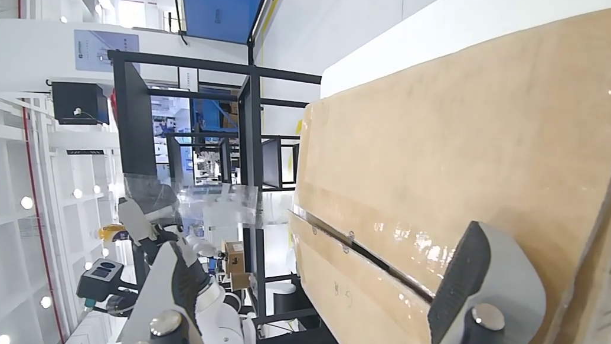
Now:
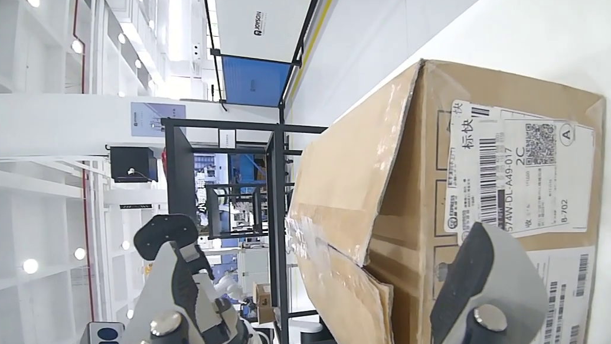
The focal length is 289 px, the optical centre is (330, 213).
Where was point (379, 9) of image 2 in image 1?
out of view
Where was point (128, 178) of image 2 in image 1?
[76, 119]
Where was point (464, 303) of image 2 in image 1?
on the gripper
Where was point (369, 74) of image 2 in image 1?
[356, 16]
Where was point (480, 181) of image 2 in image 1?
out of view
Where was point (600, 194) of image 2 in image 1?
out of view
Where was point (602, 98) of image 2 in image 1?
out of view
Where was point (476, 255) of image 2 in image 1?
on the gripper
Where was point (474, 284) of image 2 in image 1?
on the gripper
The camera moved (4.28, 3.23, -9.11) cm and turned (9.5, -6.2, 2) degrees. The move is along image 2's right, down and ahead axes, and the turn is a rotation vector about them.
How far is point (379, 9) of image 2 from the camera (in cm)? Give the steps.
Match in image 1: out of view, so can't triangulate
Depth by eye ≈ 175.1 cm
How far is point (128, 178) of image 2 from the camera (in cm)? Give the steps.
Match in image 1: (76, 119)
Lens distortion: too large to triangulate
Depth by eye ≈ 411.7 cm
